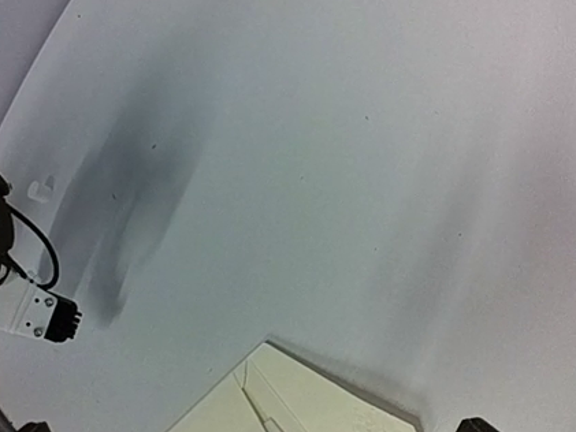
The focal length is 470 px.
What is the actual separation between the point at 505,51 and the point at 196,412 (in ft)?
1.135

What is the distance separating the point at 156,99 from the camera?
44.1 cm

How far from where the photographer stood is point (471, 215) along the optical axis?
0.283 m

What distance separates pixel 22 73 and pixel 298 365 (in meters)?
0.589

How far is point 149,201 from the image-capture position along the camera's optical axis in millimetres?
404

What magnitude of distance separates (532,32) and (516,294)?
18.8 cm

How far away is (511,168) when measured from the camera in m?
0.279

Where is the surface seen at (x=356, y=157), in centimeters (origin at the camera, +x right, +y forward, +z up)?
(4.8, 32.9, 4.1)

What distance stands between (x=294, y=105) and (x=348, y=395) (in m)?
0.219

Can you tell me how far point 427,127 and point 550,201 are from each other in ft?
0.321

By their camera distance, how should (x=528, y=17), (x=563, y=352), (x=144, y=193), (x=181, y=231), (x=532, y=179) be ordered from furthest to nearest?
1. (x=144, y=193)
2. (x=181, y=231)
3. (x=528, y=17)
4. (x=532, y=179)
5. (x=563, y=352)

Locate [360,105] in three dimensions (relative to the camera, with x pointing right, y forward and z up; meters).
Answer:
(0.054, 0.339, 0.081)

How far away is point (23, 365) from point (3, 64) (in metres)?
0.430

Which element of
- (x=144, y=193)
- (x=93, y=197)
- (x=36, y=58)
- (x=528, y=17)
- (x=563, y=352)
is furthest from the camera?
(x=36, y=58)

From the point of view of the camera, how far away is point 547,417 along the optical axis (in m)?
0.227

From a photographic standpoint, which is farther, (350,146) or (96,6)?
(96,6)

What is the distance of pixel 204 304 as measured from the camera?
0.348 meters

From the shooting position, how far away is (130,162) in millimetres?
430

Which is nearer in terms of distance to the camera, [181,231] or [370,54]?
[370,54]

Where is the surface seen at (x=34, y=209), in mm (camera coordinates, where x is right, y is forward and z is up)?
(-288, 484, 7)

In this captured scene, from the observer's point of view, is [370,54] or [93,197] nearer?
[370,54]

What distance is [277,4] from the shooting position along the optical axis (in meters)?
0.410

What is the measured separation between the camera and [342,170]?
33.1 centimetres
